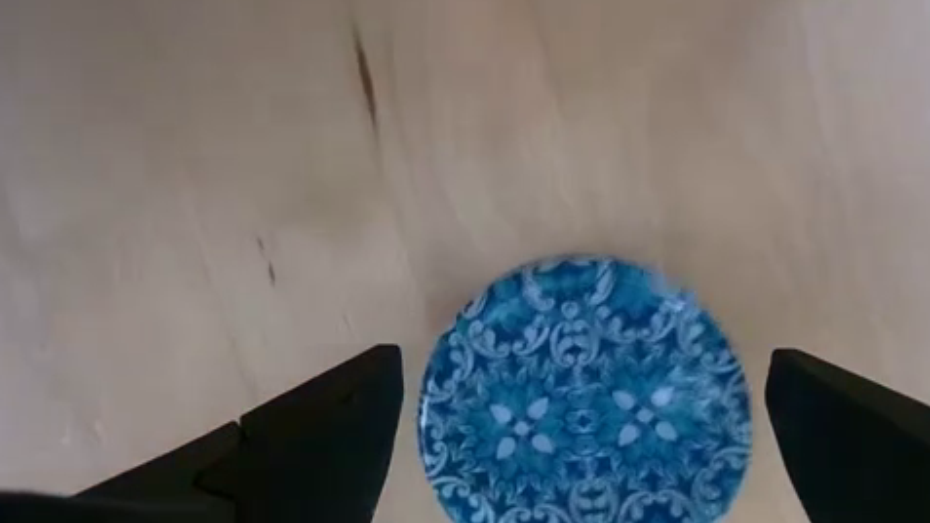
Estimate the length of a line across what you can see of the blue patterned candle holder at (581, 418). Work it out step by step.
Physical size ≈ 6.1 cm
Edges: (418, 420), (749, 420)
Size in pixels = 749 − 418 = 331 px
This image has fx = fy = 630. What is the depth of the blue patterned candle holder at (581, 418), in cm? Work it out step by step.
Distance from the camera = focal length × physical size / size in pixels = 630 × 6.1 / 331 = 11.6 cm
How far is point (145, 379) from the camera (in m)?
0.156
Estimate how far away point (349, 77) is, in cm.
15.3
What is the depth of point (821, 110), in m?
0.150
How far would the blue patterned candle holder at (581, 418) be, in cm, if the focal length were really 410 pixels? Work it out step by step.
Distance from the camera = focal length × physical size / size in pixels = 410 × 6.1 / 331 = 7.6 cm
